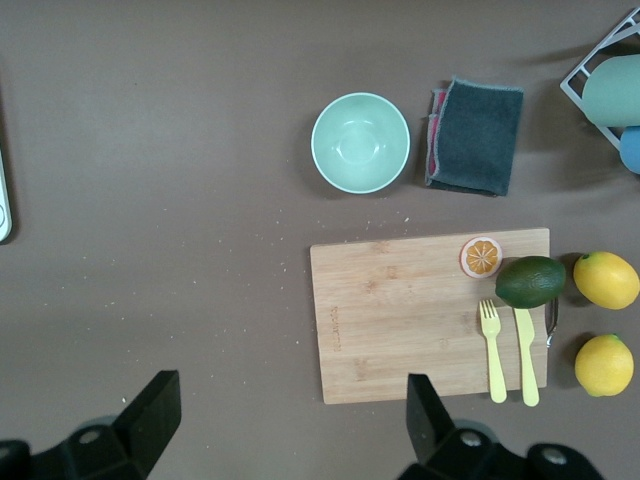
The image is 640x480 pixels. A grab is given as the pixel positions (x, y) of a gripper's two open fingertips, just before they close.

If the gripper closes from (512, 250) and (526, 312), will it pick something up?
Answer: Yes

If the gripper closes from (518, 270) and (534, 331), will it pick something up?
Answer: No

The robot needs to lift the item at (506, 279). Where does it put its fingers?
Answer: [[507, 309], [544, 250]]

